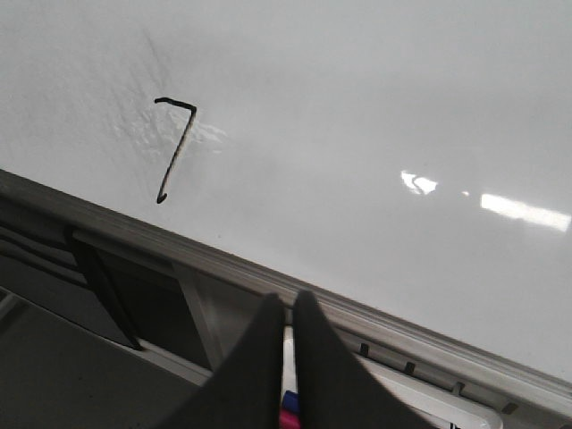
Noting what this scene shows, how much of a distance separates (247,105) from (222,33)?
0.160ft

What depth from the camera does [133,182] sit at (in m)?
0.318

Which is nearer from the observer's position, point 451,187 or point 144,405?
point 451,187

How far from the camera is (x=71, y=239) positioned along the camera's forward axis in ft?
1.575

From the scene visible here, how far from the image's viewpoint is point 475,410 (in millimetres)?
361

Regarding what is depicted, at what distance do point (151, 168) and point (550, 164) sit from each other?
9.73 inches

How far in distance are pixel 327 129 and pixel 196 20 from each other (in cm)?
11.5

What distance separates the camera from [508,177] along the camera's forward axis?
0.234 m

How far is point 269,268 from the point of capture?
28.7 cm

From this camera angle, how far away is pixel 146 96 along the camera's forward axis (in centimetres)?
30.7

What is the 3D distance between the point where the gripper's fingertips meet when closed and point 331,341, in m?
0.033

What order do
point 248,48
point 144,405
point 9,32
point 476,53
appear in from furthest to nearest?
point 144,405 > point 9,32 > point 248,48 > point 476,53

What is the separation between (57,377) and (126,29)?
1064mm

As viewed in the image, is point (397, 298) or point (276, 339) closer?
point (276, 339)

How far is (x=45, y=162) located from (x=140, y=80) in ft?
0.355

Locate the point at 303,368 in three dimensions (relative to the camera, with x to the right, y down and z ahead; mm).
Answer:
(2, 29, 78)

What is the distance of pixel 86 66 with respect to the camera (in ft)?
1.058

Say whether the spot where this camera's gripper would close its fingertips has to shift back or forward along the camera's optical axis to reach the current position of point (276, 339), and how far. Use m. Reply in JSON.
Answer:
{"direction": "back", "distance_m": 0.029}

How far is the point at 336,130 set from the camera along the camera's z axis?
0.263m

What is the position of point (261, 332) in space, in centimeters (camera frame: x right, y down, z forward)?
(-0.6, 2.6, 9.0)

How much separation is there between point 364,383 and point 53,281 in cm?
61.7

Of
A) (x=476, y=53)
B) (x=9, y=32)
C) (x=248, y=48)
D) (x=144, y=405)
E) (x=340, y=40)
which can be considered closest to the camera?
(x=476, y=53)

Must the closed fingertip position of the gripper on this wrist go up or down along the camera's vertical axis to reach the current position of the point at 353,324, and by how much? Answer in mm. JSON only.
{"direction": "down", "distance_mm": 42}

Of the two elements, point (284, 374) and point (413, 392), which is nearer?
point (284, 374)

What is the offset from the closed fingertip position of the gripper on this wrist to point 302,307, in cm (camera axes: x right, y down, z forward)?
(0.2, -0.8, -1.5)

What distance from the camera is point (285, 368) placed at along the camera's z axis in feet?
0.318

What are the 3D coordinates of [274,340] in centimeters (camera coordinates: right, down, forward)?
(-0.3, 2.7, 8.7)
